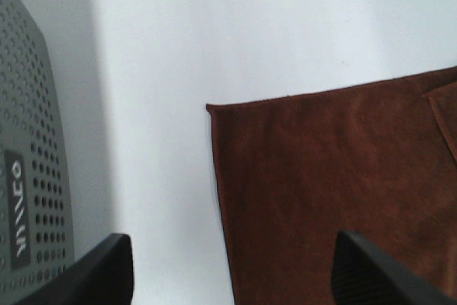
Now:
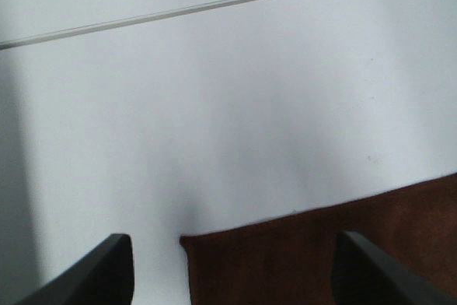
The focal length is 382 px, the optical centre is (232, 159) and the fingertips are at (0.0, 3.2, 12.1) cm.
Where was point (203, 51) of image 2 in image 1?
out of view
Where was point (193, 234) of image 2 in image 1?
[215, 104]
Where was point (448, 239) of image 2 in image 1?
[393, 119]
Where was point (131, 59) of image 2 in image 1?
out of view
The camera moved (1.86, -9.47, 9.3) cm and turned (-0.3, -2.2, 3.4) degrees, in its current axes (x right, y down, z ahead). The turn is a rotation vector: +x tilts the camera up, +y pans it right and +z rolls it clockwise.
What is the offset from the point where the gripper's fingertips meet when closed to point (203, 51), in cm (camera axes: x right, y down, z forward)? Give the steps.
Match in image 1: out of view, so can't triangulate
Depth by eye ≈ 26.0 cm
Right of the camera = (x - centre x) × depth / focal length = (203 - 232) × 26.0 / 382 = -2.0 cm
Down from the camera = (y - centre y) × depth / focal length = (51 - 159) × 26.0 / 382 = -7.4 cm
Offset = (right, down, depth) - fingertips = (-2.0, -7.4, 26.0) - (0.0, 3.2, 12.1) = (-2.0, -10.6, 13.9) cm
Between the fingers? no
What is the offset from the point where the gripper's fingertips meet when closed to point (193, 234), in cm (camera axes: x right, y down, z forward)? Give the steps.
Match in image 1: (215, 104)
Lens distortion: small
Without the rotation = (215, 104) rotated by (0.3, 2.2, -3.4) degrees = (226, 103)
Shift in y = 103 - 234 = -131 px
Pixels from centre = 103 - 159 = -56 px
Depth = (focal length × move down - pixels from centre × move ahead) / shift = (382 × (-9.47) - (-56) × 9.3) / (-131) = (-3617.54 - (-520.8)) / (-131) = -3096.74 / (-131) = 23.6 cm
Right of the camera = (x - centre x) × depth / focal length = (193 - 232) × 23.6 / 382 = -2.4 cm
Down from the camera = (y - centre y) × depth / focal length = (234 - 159) × 23.6 / 382 = 4.6 cm
Offset = (right, down, depth) - fingertips = (-2.4, 4.6, 23.6) - (0.0, 3.2, 12.1) = (-2.4, 1.4, 11.5) cm
Between the fingers? no
